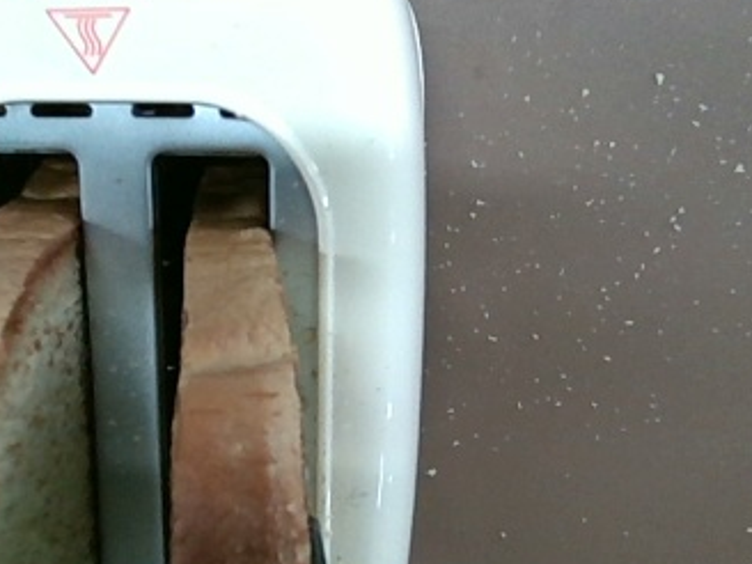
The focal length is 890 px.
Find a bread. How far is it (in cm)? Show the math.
Location: (241, 537)
Edges: (173, 468), (303, 468)
Span in pixels = 303 - 173 = 130 px
Physical span: about 1.8 cm
Distance from the camera = focal length * physical span / span in pixels = 890 * 1.8 / 130 = 12.3 cm
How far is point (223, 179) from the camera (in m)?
0.199
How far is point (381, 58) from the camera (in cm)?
17.7
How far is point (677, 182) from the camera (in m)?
0.332
